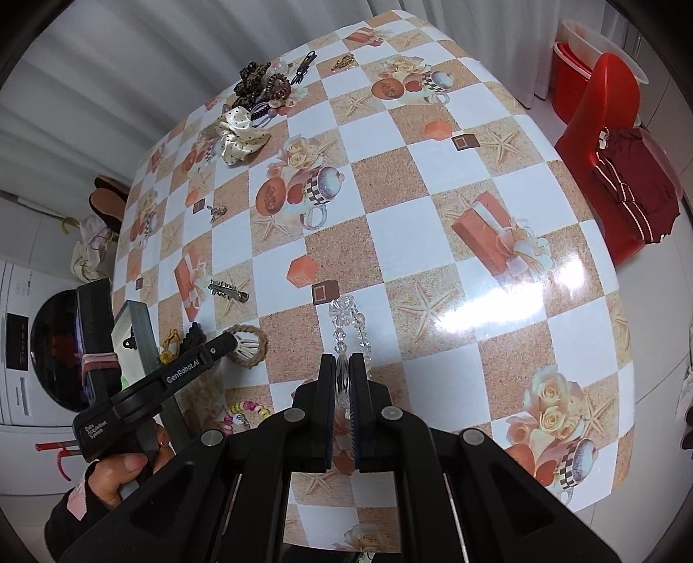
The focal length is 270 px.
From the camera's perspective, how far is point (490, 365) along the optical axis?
17.8 cm

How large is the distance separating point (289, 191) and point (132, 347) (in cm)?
33.5

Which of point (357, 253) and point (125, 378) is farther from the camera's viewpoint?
point (125, 378)

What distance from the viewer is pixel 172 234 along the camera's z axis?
34.8cm

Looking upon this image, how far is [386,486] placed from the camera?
0.607ft

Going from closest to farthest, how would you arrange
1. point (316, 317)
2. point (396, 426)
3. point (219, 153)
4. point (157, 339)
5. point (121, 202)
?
point (396, 426)
point (316, 317)
point (157, 339)
point (219, 153)
point (121, 202)

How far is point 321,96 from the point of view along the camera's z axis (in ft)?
0.963

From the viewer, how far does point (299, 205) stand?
266 millimetres

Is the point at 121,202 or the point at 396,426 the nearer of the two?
the point at 396,426

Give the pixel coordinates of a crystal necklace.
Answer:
[347, 321]

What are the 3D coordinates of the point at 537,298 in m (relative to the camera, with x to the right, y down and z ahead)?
(0.158, 0.002, 0.170)

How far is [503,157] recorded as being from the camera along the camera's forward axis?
7.67 inches

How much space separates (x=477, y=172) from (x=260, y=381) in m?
0.290

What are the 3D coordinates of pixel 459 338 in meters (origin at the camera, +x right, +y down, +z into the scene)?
(0.093, 0.033, 0.191)

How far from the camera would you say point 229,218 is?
11.89 inches

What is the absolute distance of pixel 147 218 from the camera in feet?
1.289

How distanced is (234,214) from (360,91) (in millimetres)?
229

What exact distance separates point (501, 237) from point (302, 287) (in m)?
0.183
